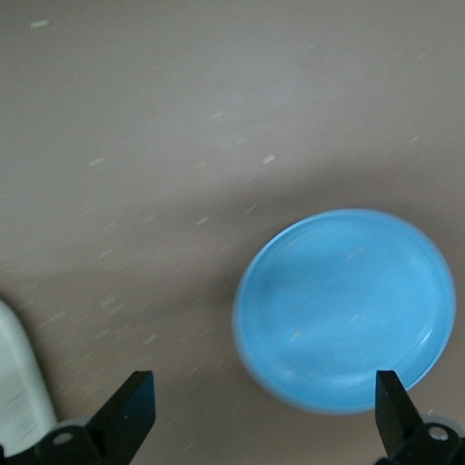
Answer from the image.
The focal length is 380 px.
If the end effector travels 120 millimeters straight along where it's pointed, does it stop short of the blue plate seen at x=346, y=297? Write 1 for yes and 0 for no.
1
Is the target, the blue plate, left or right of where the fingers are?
right
